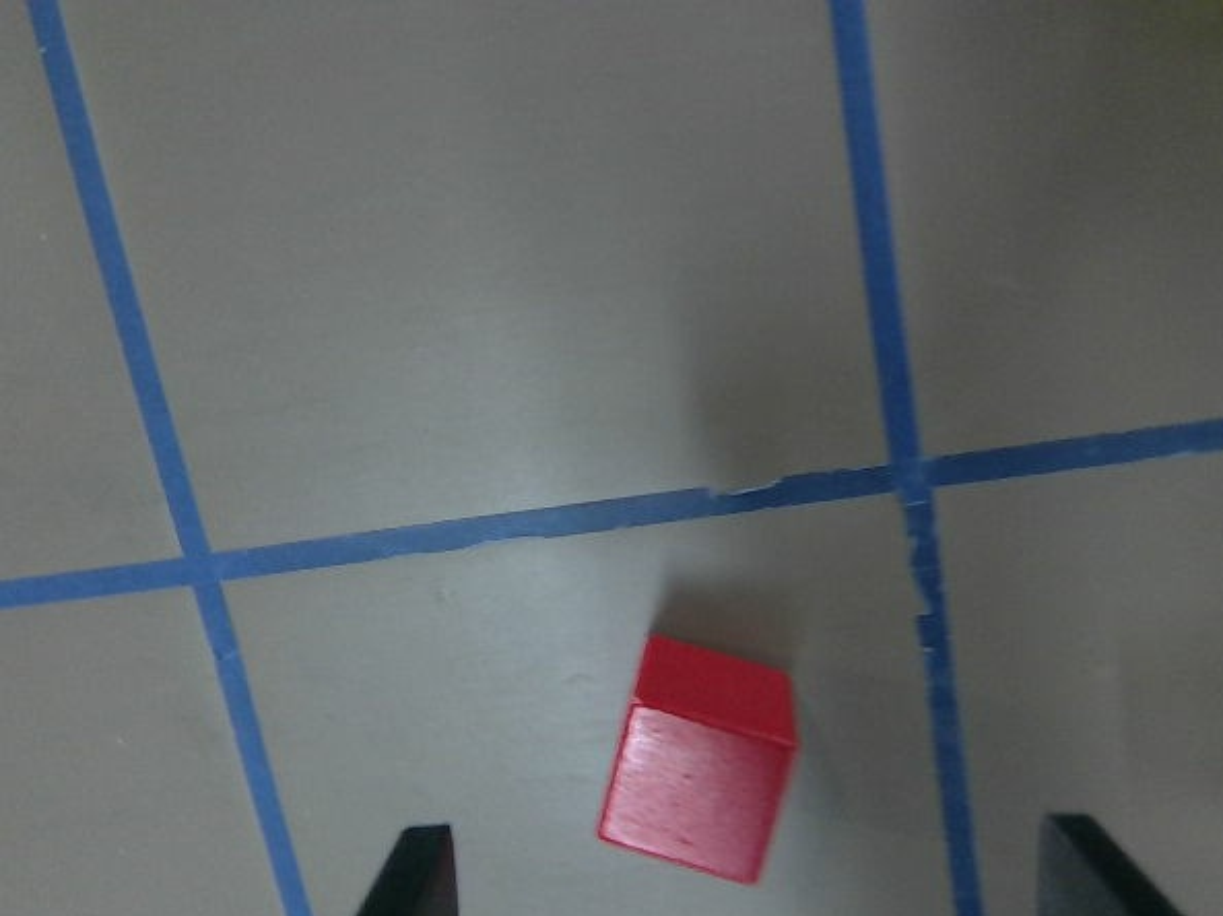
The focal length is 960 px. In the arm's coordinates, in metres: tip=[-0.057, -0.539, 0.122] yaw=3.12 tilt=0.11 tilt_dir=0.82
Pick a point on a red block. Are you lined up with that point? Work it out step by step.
Red block: at (708, 743)
Where the gripper would land: (742, 605)
Offset right in the image ≈ -0.008 m
Offset up in the image ≈ -0.025 m
Image right, in the arm's axes = (cos(yaw), sin(yaw)) = (cos(3.12), sin(3.12)) = (-1.000, 0.022)
Image up, in the arm's axes = (-sin(yaw), cos(yaw)) = (-0.022, -1.000)
Move = offset right × image right + offset up × image up = -0.008 × (-1.000, 0.022) + (-0.025) × (-0.022, -1.000) = (0.009, 0.025) m
Goal = tip + move = (-0.057, -0.539) + (0.009, 0.025) = (-0.048, -0.514) m
Distance to move = √(0.009² + 0.025²) = 0.027 m
Lined up (within 0.02 m)? 0.027 ≥ 0.02, so no
